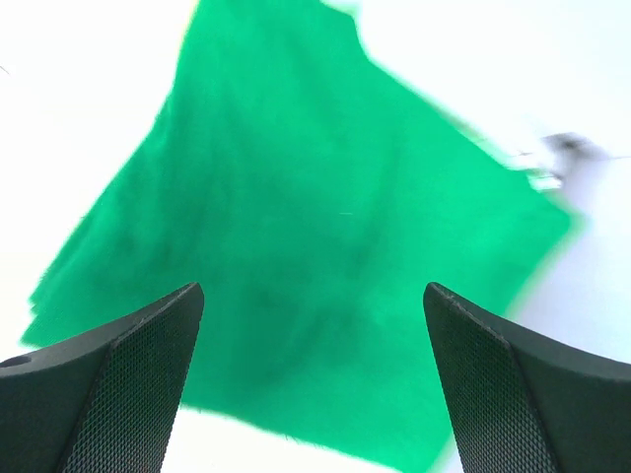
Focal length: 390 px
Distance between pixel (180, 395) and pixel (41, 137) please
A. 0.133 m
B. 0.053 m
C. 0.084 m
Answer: A
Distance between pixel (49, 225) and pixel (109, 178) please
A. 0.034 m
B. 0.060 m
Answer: A
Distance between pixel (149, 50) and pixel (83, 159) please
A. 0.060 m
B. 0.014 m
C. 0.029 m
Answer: A
